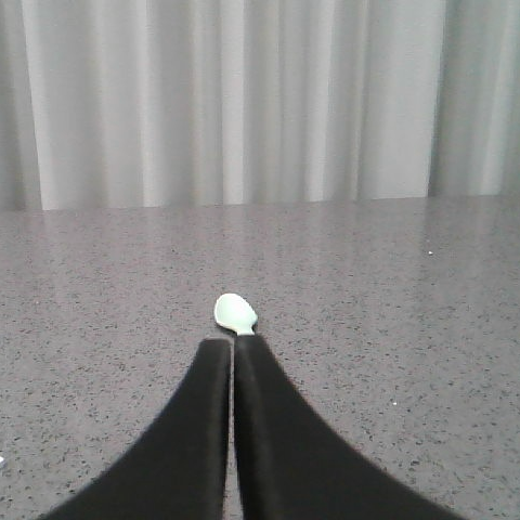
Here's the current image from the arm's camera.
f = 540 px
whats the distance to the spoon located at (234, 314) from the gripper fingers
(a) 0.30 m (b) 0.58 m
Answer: (a) 0.30 m
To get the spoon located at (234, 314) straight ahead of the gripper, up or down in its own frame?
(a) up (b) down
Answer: (b) down
